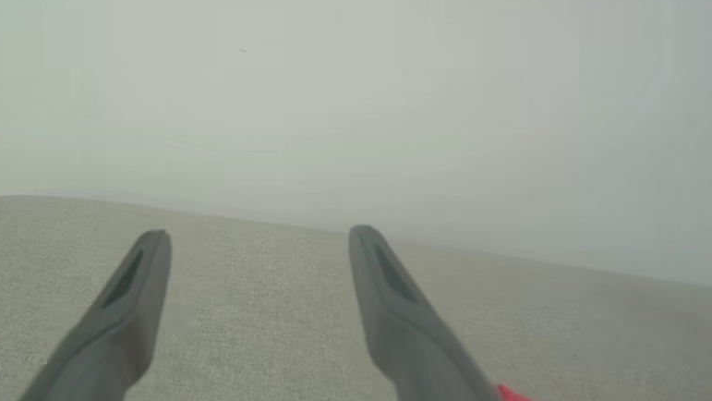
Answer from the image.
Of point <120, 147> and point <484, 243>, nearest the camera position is point <120, 147>.
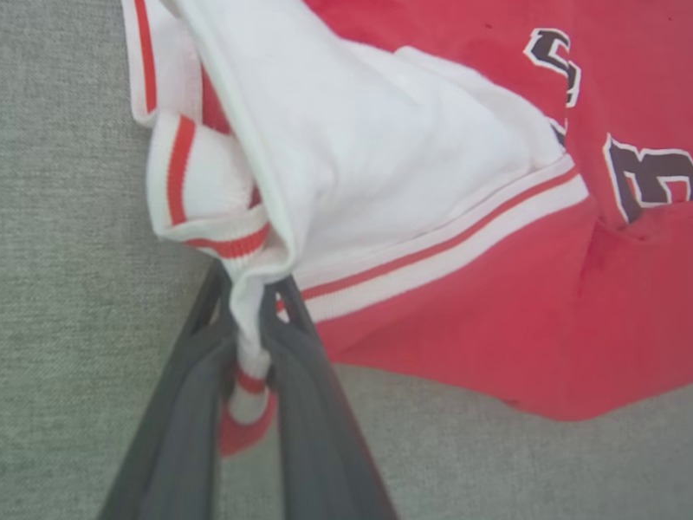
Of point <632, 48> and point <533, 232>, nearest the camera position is point <533, 232>.
